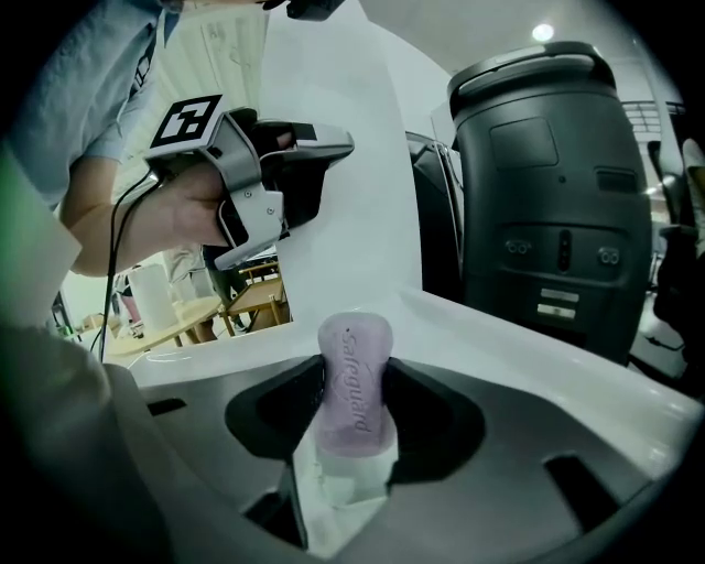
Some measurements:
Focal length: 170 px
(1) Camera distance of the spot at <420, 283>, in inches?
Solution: Approx. 15.1 in.
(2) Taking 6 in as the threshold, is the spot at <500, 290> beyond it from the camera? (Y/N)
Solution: Y.
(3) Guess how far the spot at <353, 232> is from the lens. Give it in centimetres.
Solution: Approx. 31.9 cm.
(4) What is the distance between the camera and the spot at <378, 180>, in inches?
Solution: Approx. 12.3 in.
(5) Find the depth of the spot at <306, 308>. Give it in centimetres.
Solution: Approx. 31.5 cm.
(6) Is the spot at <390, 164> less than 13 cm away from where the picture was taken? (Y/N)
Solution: N.
